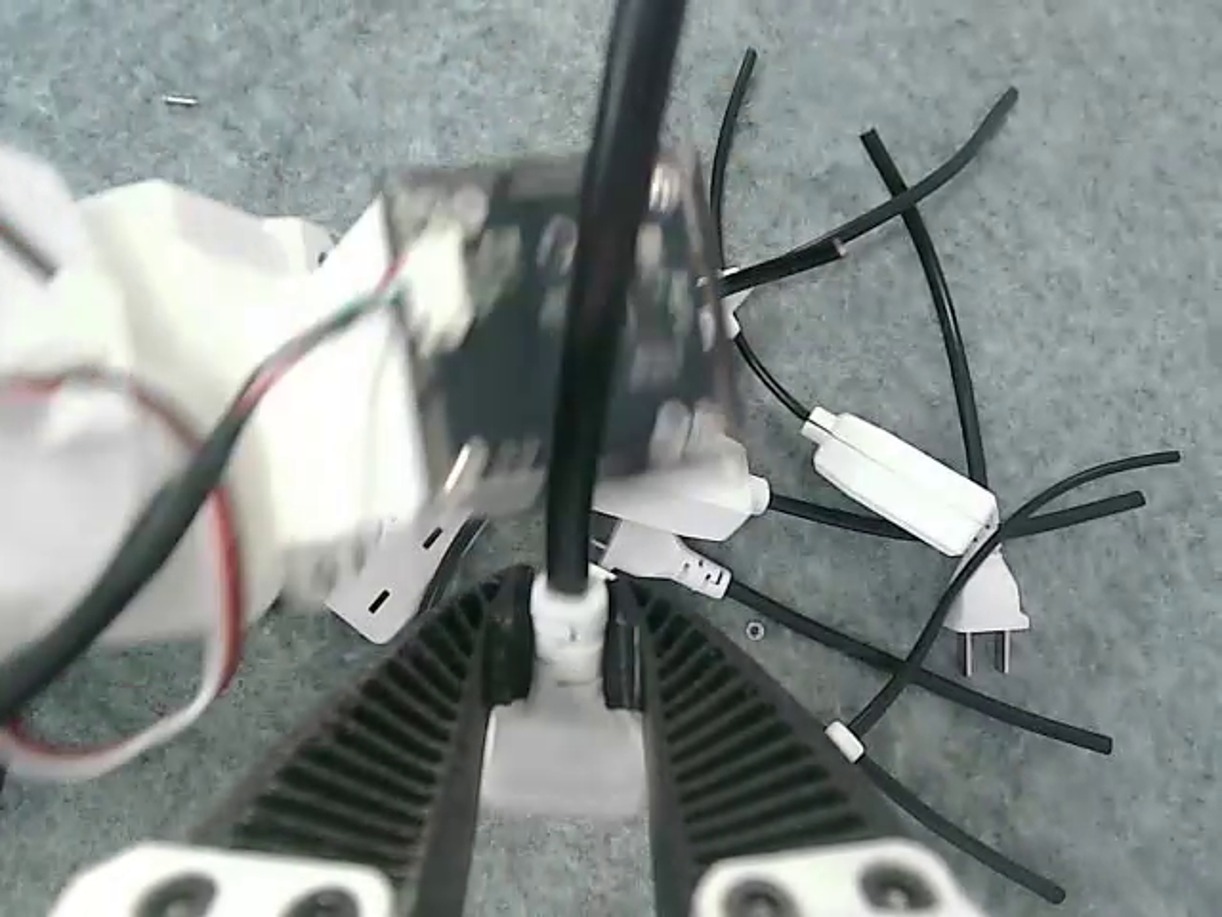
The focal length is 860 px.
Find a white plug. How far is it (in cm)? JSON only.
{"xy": [986, 606], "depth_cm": 27.5}
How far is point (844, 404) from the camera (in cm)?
28.7
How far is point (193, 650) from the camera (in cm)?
24.3
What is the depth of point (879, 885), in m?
0.075
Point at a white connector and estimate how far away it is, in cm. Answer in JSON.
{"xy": [863, 459], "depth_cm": 25.4}
